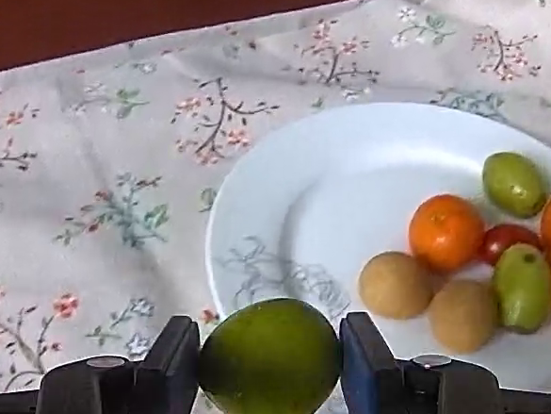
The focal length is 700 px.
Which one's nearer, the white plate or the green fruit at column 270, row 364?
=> the green fruit
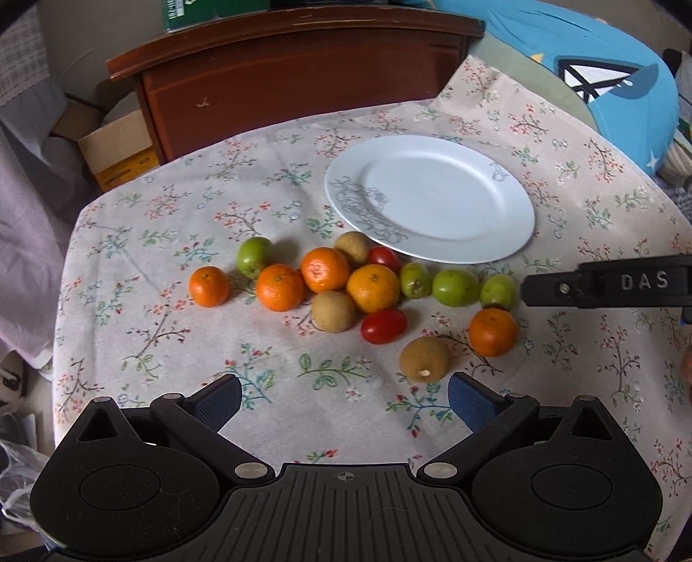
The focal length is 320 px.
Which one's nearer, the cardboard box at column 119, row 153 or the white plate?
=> the white plate
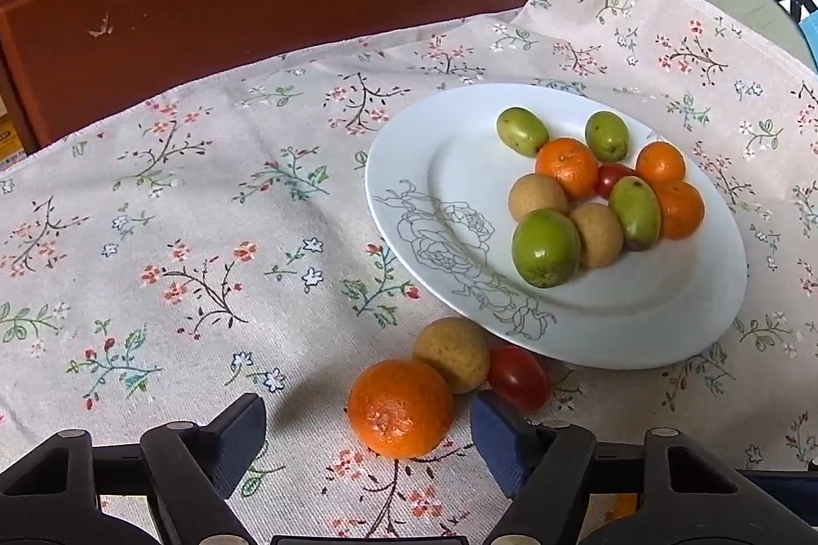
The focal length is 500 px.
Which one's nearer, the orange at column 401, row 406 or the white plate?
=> the orange
